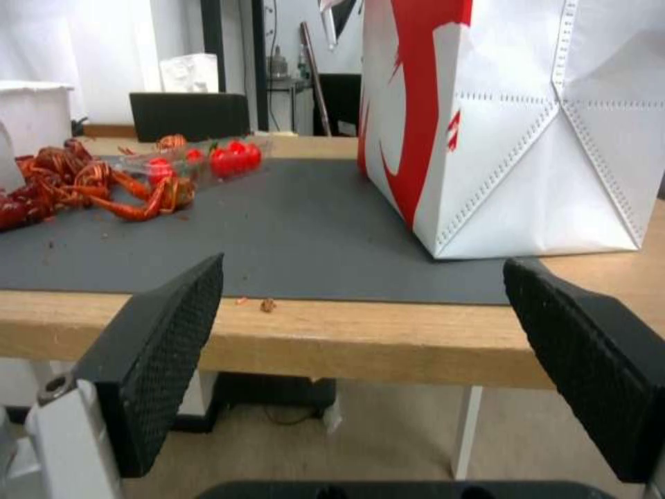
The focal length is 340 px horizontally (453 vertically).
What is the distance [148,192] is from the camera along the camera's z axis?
38.0 centimetres

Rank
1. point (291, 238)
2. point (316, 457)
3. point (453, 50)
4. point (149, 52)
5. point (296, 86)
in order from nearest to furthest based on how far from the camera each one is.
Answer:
point (453, 50)
point (291, 238)
point (149, 52)
point (316, 457)
point (296, 86)

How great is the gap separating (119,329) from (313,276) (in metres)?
0.179

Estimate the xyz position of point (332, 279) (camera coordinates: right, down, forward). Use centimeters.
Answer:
(-0.2, 1.8, 25.2)

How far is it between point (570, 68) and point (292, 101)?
79.66 inches

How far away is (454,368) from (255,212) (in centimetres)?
25.5

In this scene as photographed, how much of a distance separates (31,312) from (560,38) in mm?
396

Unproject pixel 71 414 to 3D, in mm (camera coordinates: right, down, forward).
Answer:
(-51, 24, 64)

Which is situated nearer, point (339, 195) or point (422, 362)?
point (422, 362)

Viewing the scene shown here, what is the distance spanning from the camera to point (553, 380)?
3.81 inches

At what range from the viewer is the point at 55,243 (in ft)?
1.018

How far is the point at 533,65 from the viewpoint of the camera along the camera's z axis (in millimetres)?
237

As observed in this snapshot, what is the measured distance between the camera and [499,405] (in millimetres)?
1290

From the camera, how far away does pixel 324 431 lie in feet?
4.005

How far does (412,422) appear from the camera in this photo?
127.2cm

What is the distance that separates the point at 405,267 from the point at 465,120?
9.2 centimetres

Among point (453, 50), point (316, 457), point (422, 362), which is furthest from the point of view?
point (316, 457)

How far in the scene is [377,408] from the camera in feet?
4.314

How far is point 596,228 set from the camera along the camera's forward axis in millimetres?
281

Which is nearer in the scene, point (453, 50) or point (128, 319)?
point (128, 319)

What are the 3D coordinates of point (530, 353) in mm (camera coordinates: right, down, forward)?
(108, 43, 183)

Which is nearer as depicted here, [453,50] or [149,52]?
[453,50]

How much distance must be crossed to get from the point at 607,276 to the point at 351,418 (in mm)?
1127
